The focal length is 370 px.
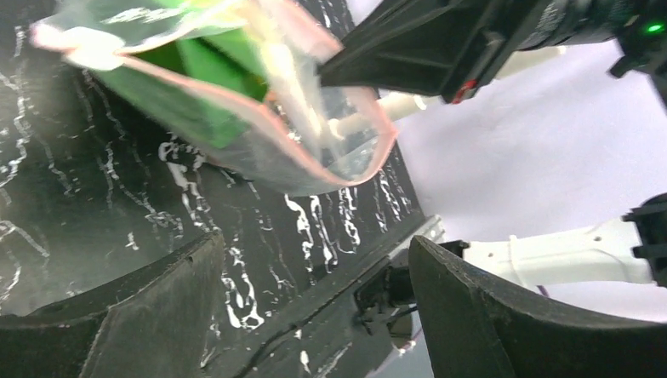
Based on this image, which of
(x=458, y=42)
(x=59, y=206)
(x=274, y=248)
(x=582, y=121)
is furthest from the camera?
(x=582, y=121)

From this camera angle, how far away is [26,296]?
0.247 metres

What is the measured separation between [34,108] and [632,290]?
88.9cm

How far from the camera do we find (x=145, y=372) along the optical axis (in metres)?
0.080

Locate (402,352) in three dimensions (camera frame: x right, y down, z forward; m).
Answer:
(0.114, 0.269, 0.601)

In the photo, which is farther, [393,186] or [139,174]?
[393,186]

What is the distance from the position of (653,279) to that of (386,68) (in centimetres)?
38.4

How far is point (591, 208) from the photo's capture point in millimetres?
685

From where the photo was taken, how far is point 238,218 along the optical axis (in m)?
0.412

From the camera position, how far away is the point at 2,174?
0.255 metres

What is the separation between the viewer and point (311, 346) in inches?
17.79

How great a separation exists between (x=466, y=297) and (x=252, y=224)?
0.361 metres

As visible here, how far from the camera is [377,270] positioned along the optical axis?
60.9cm

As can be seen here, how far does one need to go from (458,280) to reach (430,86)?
6.82 inches

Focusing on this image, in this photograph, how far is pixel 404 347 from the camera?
60.6 cm

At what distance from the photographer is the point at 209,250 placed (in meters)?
0.127

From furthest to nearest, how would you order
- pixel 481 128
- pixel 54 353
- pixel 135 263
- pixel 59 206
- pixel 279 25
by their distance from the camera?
pixel 481 128 → pixel 135 263 → pixel 59 206 → pixel 279 25 → pixel 54 353

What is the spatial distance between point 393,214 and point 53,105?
21.65 inches

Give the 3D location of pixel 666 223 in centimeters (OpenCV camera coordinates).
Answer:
(34.6, 3.6, 39.0)

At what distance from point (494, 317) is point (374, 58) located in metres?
0.176

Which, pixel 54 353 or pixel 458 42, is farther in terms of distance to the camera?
pixel 458 42

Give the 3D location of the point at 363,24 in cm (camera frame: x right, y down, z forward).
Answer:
(1.7, -9.5, 21.5)
